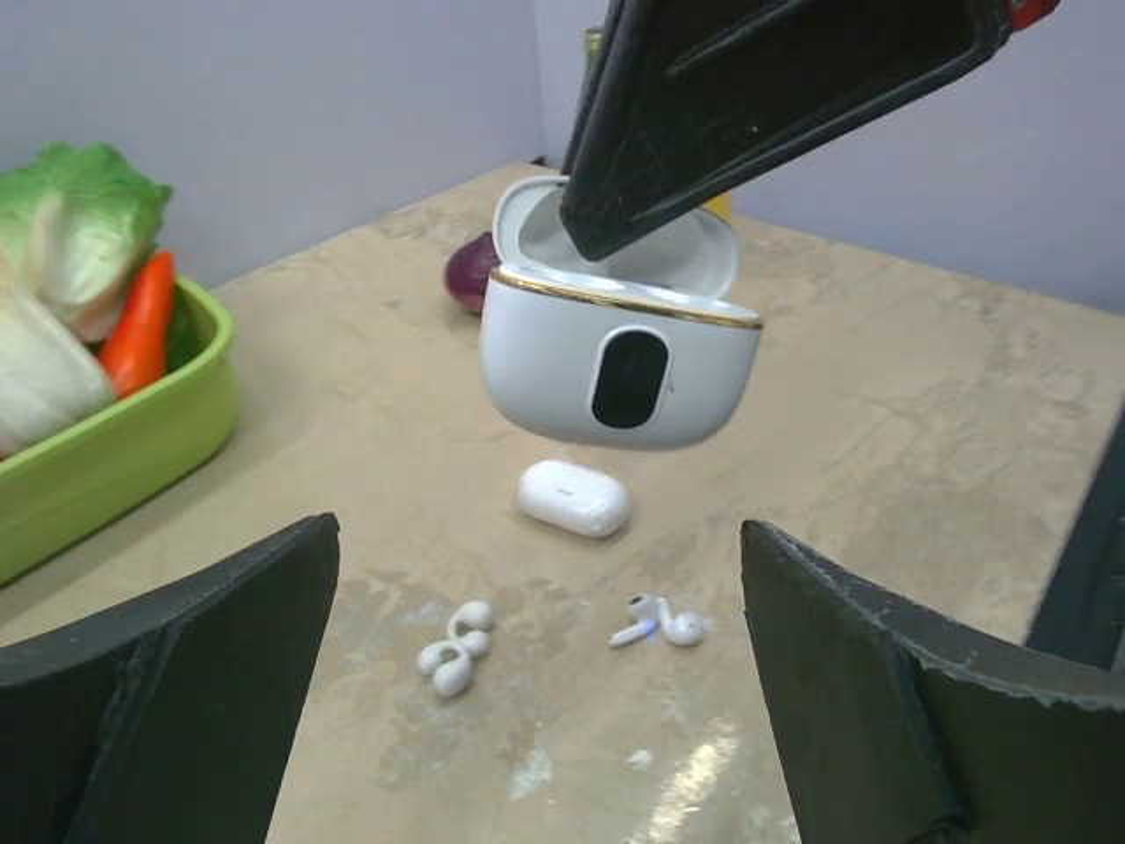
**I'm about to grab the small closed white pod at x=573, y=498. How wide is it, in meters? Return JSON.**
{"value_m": 0.038}

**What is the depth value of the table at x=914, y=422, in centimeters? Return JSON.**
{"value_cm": 45.2}

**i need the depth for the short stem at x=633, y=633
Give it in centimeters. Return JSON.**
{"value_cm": 33.6}

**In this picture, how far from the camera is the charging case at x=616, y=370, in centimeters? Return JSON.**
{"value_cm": 12.2}

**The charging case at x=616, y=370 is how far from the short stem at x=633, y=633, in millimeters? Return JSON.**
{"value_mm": 242}

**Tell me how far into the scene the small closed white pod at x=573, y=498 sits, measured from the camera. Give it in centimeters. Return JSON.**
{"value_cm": 38.3}

